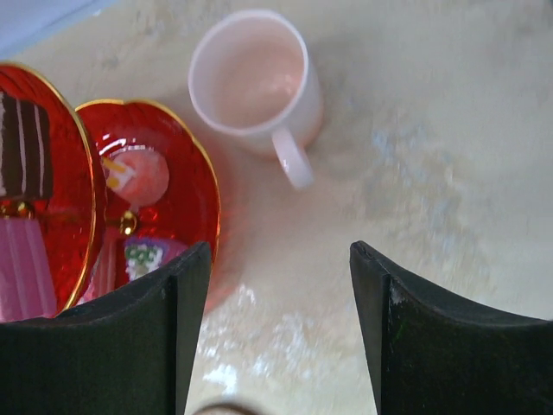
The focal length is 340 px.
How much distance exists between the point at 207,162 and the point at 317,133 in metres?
0.100

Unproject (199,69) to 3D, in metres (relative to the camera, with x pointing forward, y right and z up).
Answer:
(0.244, -0.060, 0.103)

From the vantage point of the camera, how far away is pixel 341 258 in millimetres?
289

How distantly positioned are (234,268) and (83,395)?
0.837 ft

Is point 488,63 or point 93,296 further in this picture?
point 93,296

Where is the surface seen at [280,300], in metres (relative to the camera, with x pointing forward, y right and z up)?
(0.300, -0.002, -0.078)

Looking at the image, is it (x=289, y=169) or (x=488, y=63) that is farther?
(x=488, y=63)

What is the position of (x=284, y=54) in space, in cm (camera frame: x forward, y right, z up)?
(26.7, 0.2, 12.4)

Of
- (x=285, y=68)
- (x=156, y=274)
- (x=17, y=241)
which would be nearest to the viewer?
(x=156, y=274)

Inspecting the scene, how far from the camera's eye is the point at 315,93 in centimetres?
24.2

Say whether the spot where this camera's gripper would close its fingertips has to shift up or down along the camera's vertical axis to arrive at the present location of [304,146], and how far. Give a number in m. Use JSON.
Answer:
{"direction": "up", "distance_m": 0.070}

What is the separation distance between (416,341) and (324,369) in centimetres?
23.2

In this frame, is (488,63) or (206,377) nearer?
(488,63)

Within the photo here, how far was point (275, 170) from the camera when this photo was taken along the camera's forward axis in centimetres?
31.3

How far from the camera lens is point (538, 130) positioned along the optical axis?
0.846 feet

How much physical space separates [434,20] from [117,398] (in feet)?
1.112

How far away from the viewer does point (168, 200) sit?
0.337 metres

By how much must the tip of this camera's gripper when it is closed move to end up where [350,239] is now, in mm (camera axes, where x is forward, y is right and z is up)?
(139, 59, -7)

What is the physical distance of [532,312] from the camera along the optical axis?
0.248m

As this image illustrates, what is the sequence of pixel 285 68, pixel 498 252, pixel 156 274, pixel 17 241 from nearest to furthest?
pixel 156 274 < pixel 17 241 < pixel 498 252 < pixel 285 68

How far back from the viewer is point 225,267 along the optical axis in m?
0.317

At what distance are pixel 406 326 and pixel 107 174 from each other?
12.02 inches

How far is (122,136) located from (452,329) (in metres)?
0.348

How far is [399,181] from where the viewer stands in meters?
0.282

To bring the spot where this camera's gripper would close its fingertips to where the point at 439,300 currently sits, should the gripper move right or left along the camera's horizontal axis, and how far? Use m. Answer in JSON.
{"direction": "right", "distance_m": 0.039}

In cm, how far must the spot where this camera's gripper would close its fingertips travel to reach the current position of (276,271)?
15.9

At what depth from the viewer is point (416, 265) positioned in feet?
0.894
